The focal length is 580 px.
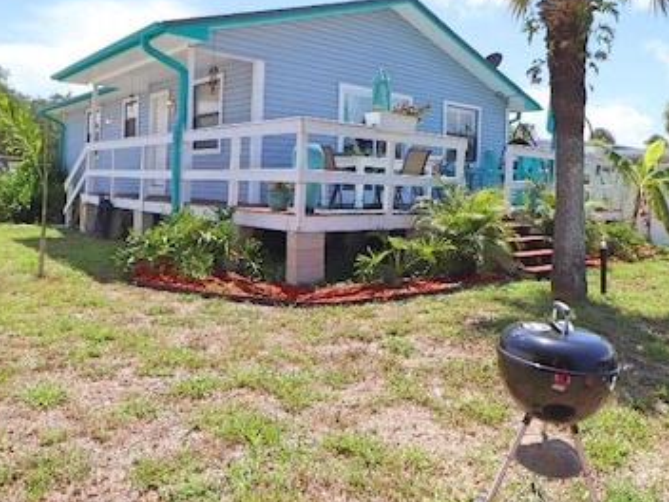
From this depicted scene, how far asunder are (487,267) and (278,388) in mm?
4844

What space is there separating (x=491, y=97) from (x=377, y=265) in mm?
8841

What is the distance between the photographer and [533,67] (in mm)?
7525

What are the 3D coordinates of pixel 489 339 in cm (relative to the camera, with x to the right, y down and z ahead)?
(151, 84, 561)

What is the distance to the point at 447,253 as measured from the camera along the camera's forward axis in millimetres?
8269

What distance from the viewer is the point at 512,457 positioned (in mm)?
2568

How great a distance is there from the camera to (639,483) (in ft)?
10.1

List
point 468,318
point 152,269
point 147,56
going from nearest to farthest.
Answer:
point 468,318 < point 152,269 < point 147,56

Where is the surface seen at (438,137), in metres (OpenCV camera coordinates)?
(1.75, -1.92, 9.48)

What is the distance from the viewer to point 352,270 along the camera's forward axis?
8.75 metres

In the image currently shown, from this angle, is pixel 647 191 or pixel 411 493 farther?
pixel 647 191

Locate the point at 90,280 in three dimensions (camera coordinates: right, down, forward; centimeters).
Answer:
(-341, 38, 845)

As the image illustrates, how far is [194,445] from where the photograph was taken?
11.6 feet

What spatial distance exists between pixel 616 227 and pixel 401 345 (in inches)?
343

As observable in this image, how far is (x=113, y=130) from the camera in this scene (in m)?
17.1

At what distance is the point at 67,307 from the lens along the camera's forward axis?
687 cm

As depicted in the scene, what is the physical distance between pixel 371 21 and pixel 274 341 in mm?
8869

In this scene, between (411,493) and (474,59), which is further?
(474,59)

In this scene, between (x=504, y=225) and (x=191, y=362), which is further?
(x=504, y=225)

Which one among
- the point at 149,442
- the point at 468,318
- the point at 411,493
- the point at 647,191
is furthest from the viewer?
the point at 647,191

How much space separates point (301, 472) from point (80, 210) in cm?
1531

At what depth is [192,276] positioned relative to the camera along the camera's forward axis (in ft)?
26.2

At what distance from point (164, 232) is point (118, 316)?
93.8 inches
